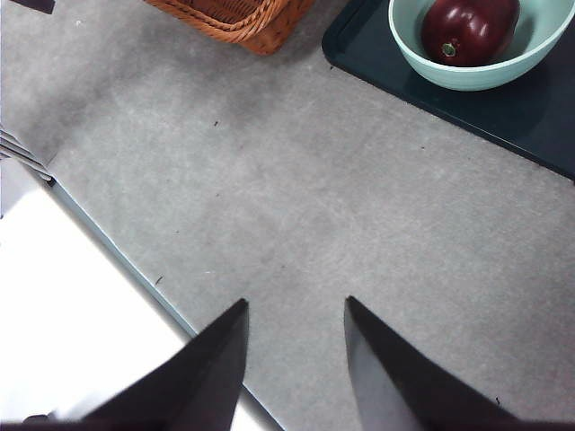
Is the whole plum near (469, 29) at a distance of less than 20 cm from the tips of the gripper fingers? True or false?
false
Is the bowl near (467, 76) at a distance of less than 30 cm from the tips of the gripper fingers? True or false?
true
